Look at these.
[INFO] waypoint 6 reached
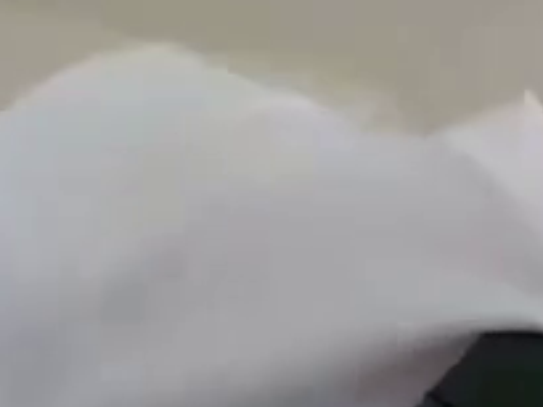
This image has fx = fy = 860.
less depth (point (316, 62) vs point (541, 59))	point (541, 59)
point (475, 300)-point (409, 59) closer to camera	point (475, 300)
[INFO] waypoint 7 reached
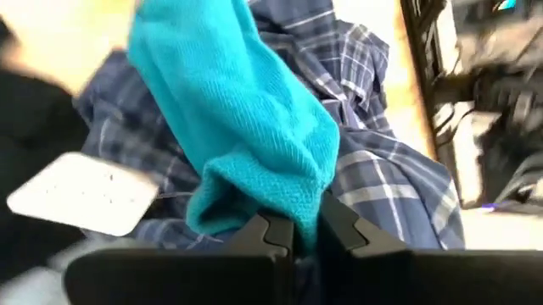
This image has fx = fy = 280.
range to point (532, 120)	0.297 m
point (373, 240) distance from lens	0.062 m
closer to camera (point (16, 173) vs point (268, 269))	point (268, 269)
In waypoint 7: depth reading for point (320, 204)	0.084 m
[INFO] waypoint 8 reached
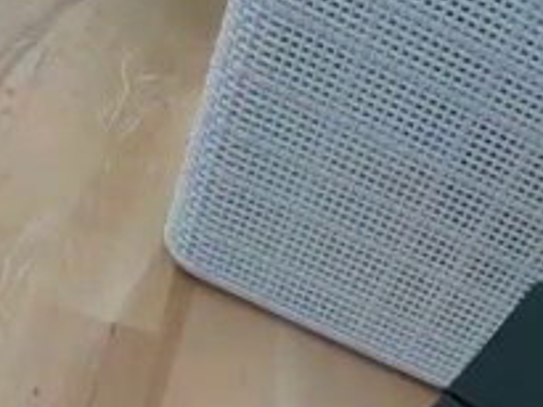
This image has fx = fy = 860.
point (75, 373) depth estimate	0.302 m
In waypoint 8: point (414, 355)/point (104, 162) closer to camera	point (414, 355)
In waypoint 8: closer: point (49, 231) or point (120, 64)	point (49, 231)
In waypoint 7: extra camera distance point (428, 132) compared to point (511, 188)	0.288 m
